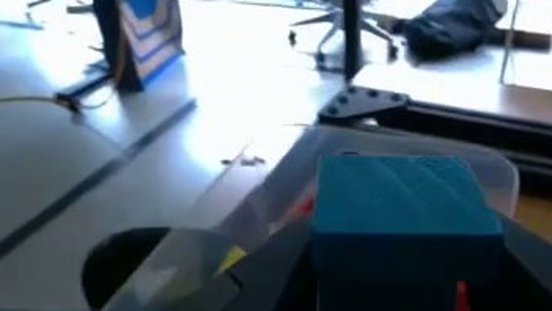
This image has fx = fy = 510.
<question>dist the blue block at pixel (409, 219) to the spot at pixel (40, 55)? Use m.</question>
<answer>3.37 metres</answer>
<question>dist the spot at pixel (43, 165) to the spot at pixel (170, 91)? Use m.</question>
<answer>0.72 metres</answer>
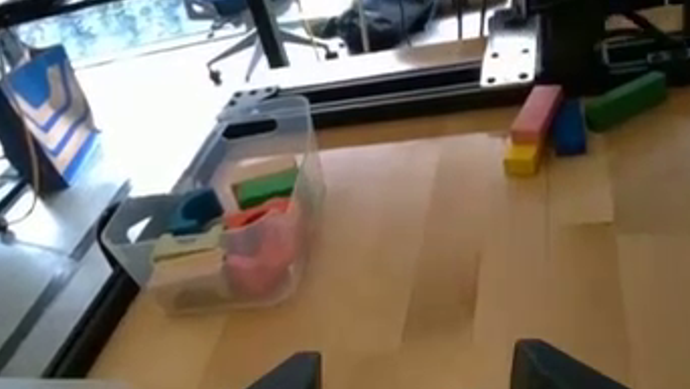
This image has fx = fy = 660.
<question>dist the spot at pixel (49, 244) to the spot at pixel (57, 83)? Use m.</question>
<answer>0.86 metres</answer>
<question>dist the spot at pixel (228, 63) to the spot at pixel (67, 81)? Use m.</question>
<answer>0.81 metres</answer>
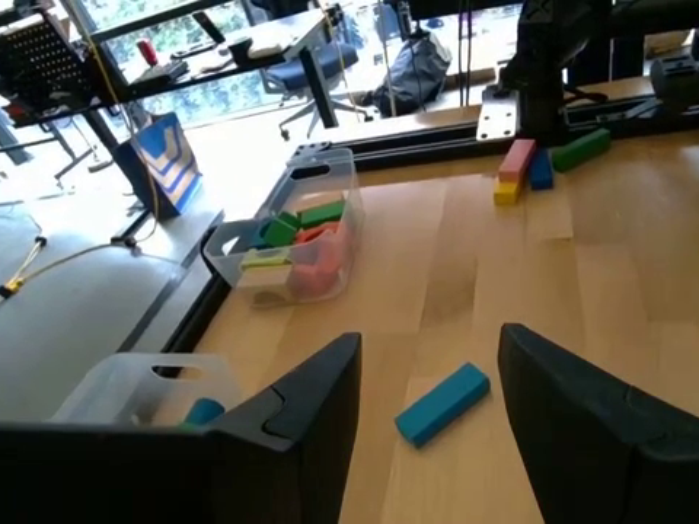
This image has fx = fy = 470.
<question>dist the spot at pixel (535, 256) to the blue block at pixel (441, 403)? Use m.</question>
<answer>0.19 metres</answer>
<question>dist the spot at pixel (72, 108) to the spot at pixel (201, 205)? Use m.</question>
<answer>0.87 metres</answer>
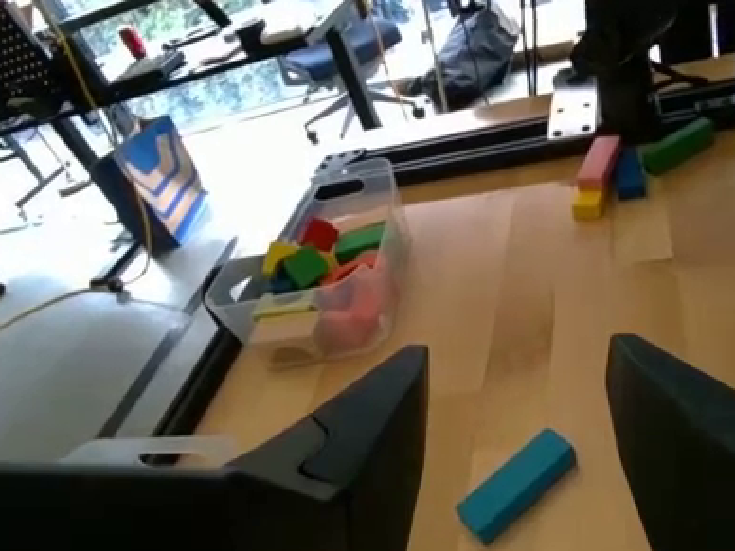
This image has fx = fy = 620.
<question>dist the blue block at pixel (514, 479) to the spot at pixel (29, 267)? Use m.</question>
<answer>3.51 metres</answer>
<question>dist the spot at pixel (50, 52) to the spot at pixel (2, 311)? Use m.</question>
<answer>1.43 metres</answer>
